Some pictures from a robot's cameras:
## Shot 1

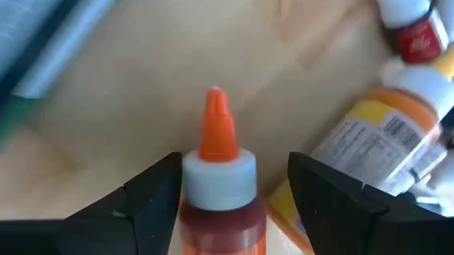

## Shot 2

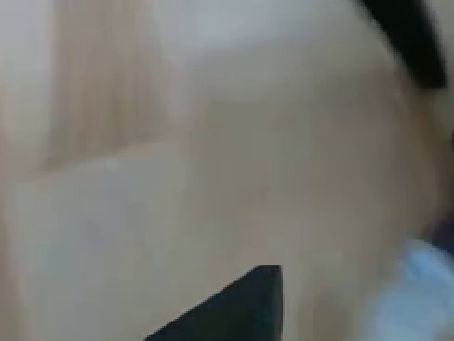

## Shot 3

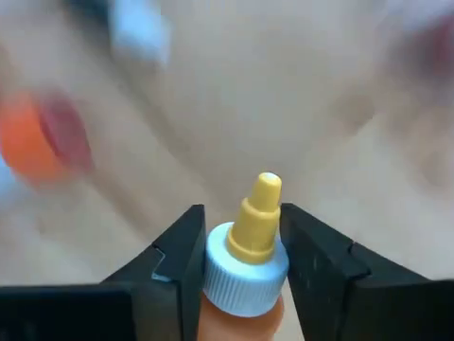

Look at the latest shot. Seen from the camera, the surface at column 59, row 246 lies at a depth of 16 centimetres.
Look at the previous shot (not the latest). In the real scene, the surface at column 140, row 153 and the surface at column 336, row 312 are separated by 6 centimetres, point to point.
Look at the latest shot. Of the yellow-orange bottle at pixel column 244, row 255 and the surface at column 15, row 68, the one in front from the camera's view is the yellow-orange bottle at pixel column 244, row 255.
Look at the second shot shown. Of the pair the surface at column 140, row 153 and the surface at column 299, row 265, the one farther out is the surface at column 140, row 153.
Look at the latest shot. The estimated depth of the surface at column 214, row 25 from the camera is 15 centimetres.
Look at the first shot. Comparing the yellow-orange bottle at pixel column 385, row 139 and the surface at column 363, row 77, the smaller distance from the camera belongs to the yellow-orange bottle at pixel column 385, row 139.
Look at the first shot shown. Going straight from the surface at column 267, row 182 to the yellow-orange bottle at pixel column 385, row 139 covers 5 centimetres.
